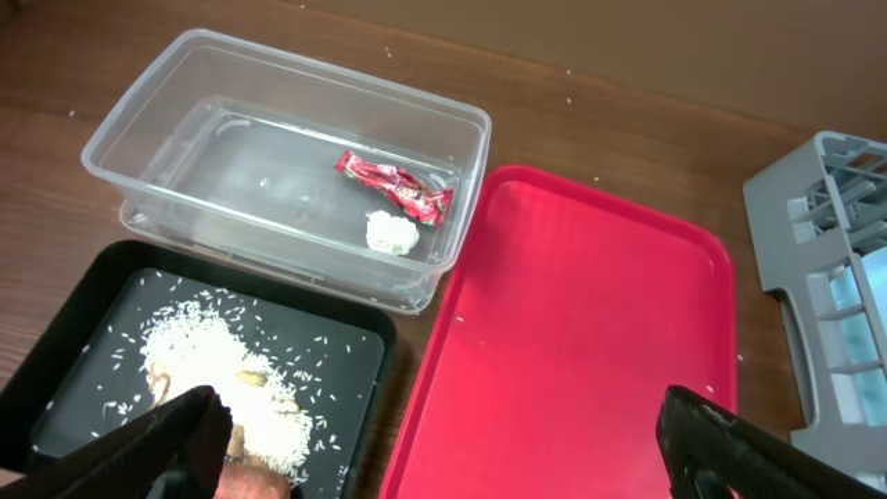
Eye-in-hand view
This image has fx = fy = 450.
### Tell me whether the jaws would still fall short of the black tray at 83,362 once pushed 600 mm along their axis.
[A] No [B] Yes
A

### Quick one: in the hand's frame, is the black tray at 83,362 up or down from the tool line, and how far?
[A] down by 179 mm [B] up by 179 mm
A

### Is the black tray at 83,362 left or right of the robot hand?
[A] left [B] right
A

